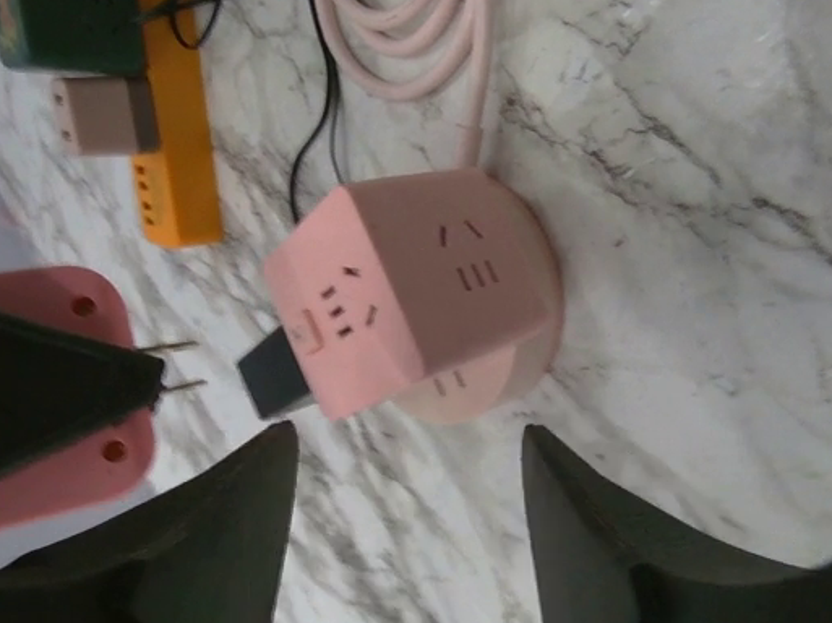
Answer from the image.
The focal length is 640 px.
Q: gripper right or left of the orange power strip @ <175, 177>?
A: right
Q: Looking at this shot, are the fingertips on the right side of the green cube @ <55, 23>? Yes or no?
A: yes
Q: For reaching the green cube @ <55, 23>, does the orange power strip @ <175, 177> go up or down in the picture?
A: up
